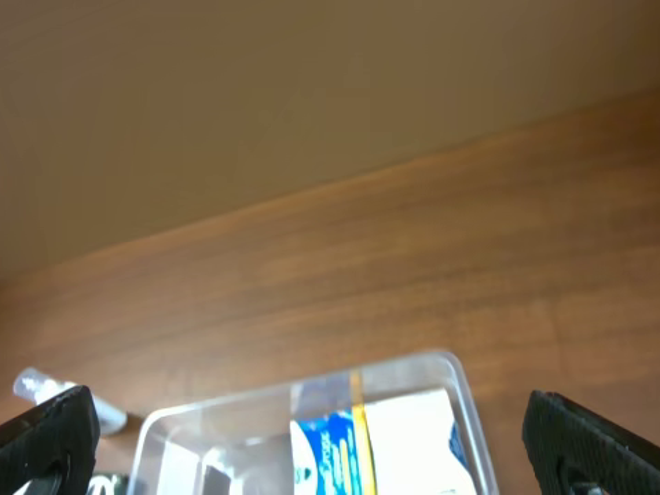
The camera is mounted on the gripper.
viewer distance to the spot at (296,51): 23 inches
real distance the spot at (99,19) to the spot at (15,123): 9 inches
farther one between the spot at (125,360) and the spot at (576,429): the spot at (125,360)
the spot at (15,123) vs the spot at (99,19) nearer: the spot at (99,19)
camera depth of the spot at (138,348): 26 inches
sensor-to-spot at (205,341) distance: 24 inches
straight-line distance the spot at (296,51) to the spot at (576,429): 23 inches
